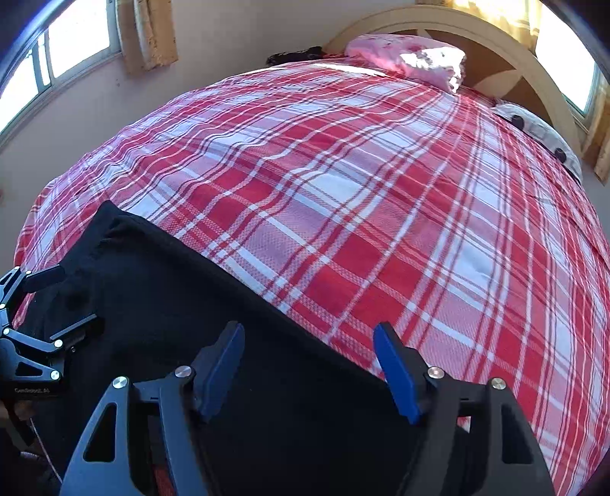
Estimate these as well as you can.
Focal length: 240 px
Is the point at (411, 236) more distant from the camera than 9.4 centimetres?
yes
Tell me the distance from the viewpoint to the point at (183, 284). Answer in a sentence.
It's 15.6 centimetres away.
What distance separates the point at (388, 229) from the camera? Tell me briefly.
Approximately 19.8 centimetres.
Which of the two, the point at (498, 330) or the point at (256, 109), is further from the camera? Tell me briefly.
Farther: the point at (256, 109)
